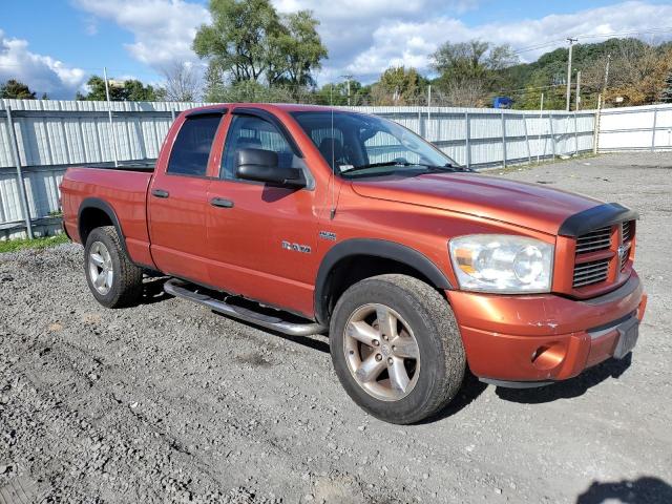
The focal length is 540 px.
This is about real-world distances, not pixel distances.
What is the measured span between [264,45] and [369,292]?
148 ft

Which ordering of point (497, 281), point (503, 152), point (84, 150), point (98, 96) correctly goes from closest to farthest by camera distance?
point (497, 281) → point (84, 150) → point (503, 152) → point (98, 96)

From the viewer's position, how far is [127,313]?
209 inches

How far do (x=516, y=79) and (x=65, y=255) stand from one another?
6764 centimetres

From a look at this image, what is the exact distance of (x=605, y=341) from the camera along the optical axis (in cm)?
284

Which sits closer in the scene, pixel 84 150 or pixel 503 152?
pixel 84 150

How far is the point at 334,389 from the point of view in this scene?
3670 millimetres

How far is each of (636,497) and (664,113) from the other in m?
32.8

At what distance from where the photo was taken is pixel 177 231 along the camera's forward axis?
443 cm

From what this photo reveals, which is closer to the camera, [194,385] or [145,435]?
[145,435]

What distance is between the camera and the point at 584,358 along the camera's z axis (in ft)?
9.04

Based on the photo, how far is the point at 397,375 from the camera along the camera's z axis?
10.2 ft

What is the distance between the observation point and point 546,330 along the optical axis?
8.67ft

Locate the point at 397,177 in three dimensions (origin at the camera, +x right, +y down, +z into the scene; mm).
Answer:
(400, -483, 3545)

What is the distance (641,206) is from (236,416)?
35.8 ft

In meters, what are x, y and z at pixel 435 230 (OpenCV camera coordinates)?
(0.52, -0.11, 2.87)

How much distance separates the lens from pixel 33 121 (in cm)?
994

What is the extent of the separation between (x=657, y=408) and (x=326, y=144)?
2.67 m

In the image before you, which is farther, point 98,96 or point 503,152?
point 98,96

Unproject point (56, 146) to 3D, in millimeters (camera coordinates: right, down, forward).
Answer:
(-5326, -2009, 10352)

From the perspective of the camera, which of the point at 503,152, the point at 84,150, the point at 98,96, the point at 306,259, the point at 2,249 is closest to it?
the point at 306,259

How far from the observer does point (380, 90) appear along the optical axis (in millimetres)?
48906

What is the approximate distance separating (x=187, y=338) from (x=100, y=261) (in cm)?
152
